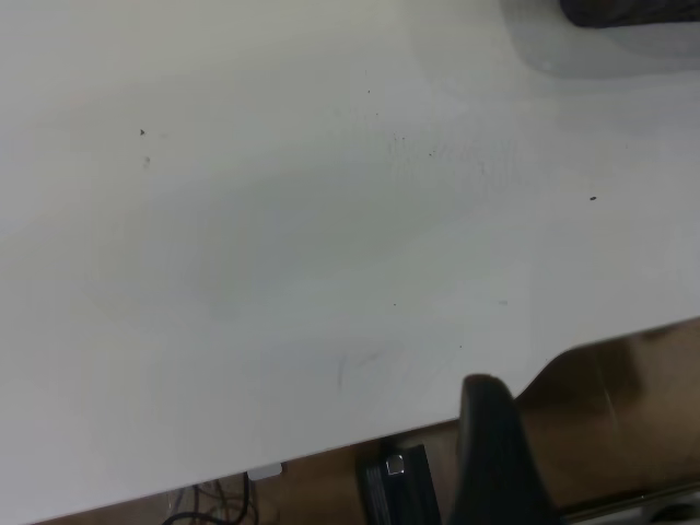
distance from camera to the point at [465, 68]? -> about 46.2 cm
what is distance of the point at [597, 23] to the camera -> about 45.4 cm
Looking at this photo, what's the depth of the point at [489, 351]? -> about 41.0 cm
